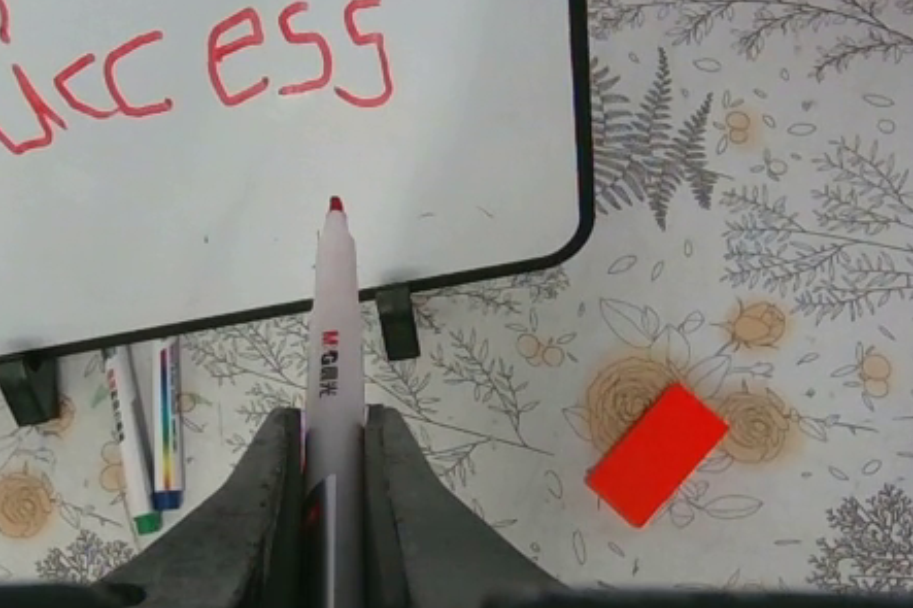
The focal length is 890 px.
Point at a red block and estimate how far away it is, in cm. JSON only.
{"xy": [662, 448], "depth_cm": 32.6}
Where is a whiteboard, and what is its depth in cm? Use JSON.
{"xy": [44, 46], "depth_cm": 28.4}
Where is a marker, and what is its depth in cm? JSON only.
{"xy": [116, 359], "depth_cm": 36.6}
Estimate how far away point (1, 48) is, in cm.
28.4
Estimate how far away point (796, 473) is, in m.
0.33
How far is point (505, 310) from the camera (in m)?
0.36
